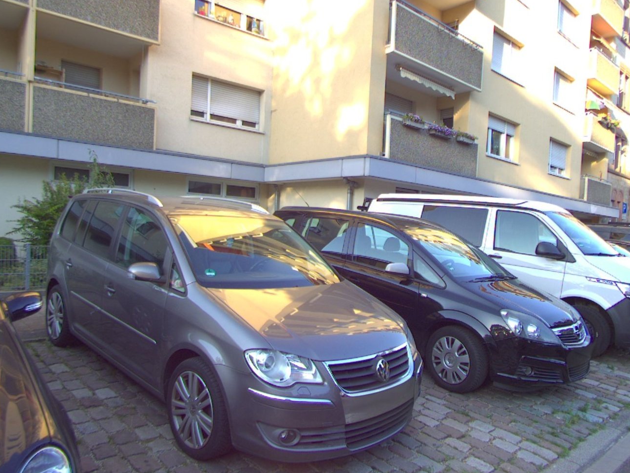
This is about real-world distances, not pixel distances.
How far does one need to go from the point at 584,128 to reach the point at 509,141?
6.30 m

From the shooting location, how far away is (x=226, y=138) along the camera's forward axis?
45.8 ft

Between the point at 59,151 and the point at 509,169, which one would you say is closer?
the point at 59,151

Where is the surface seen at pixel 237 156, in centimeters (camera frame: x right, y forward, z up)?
(-231, 1421, 225)

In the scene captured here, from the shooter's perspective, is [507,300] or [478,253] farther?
[478,253]

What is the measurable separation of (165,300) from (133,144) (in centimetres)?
957

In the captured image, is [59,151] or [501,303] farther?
[59,151]

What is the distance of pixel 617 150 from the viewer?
2603 cm

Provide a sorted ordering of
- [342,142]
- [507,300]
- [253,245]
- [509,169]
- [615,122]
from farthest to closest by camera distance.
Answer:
[615,122]
[509,169]
[342,142]
[253,245]
[507,300]

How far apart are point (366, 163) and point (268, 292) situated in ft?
27.4

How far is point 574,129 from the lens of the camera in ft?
70.3

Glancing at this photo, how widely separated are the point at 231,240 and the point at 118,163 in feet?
27.2

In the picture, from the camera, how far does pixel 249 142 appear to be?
14455 mm

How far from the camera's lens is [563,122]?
2059cm

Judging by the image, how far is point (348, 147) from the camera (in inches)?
495

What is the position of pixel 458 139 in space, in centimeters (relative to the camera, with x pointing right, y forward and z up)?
(417, 1433, 271)

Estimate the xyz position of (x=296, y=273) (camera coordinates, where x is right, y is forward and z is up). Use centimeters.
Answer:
(-16, 393, -29)

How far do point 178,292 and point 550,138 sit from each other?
19835mm

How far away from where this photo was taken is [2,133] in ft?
32.2

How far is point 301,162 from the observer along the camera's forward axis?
12.9m

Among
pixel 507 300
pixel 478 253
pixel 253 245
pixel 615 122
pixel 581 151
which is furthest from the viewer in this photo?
pixel 615 122

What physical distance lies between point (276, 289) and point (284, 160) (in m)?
11.3

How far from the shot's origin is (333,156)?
39.4 feet
